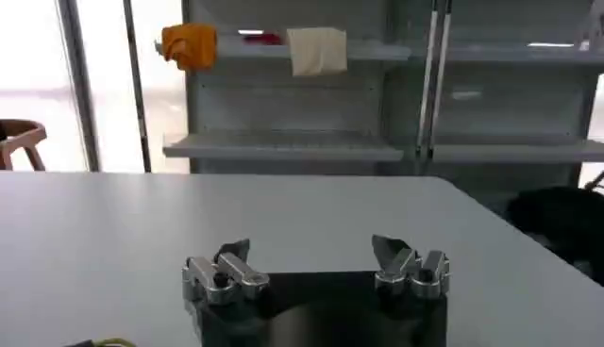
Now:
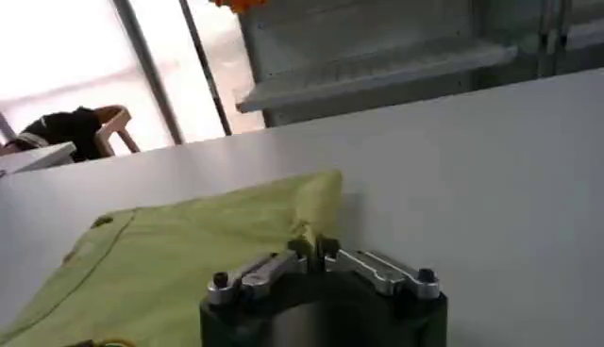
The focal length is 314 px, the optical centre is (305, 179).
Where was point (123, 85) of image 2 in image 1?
[47, 104]
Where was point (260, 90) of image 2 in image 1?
[190, 140]
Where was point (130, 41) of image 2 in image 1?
[70, 65]
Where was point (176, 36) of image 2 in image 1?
[120, 72]
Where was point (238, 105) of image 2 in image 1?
[165, 148]
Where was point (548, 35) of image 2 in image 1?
[421, 148]
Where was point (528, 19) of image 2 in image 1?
[411, 133]
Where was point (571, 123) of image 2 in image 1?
[391, 208]
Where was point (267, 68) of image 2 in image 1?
[203, 122]
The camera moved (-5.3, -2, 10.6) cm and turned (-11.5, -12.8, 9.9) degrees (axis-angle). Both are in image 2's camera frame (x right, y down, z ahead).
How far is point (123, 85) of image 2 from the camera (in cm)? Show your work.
In image 1: (47, 104)
Lens distortion: small
Corrected for the turn = (47, 104) rotated by (11.5, 12.8, -9.9) degrees = (125, 87)
Shift in x = 125 - 123 = 2 px, too small to triangulate
Depth by eye ≈ 181.8 cm
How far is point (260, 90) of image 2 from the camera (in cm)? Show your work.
In image 1: (190, 140)
Lens distortion: small
Corrected for the turn = (190, 140) rotated by (11.5, 12.8, -9.9) degrees = (251, 92)
Shift in x = 251 - 260 = -9 px, too small to triangulate
Depth by eye ≈ 120.8 cm
